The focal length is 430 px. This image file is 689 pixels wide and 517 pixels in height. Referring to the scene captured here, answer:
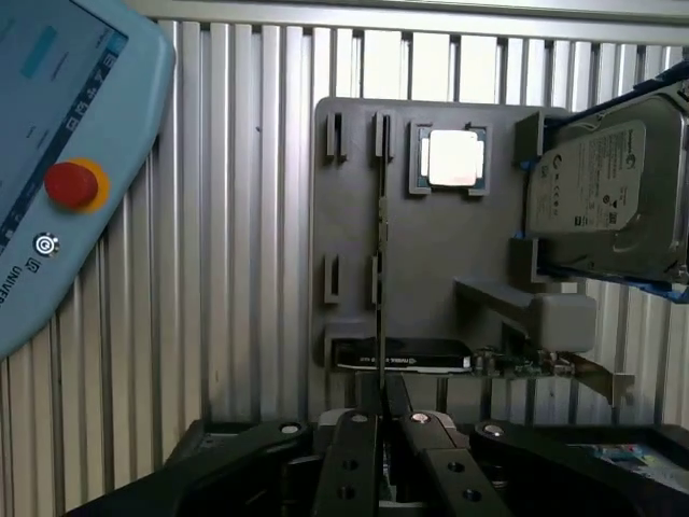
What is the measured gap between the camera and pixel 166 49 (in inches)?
11.65

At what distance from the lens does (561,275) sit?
0.303 metres

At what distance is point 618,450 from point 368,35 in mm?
392

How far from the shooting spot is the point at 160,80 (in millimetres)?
297

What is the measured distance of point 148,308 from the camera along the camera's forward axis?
340mm

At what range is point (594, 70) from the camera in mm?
357

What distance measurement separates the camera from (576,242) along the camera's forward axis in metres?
0.278

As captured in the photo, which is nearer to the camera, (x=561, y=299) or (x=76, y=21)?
(x=561, y=299)

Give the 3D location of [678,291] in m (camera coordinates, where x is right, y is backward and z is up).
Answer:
(0.166, -0.207, -0.014)

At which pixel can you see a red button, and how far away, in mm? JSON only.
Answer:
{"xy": [71, 183], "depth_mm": 278}

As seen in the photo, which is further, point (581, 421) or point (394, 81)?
point (581, 421)

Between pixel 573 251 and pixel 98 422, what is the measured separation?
38.5 cm

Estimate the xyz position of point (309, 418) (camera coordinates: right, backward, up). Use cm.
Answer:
(-2.9, -35.6, -13.0)

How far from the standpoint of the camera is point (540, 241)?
1.046 ft

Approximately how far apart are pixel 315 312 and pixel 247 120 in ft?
0.537

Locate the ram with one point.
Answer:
(383,248)

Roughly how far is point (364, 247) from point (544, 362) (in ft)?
0.508

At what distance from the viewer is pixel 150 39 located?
292 mm

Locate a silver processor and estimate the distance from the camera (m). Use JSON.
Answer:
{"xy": [454, 158], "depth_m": 0.326}

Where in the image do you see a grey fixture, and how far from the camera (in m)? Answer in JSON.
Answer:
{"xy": [355, 215], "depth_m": 0.339}

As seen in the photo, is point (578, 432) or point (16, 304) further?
point (578, 432)
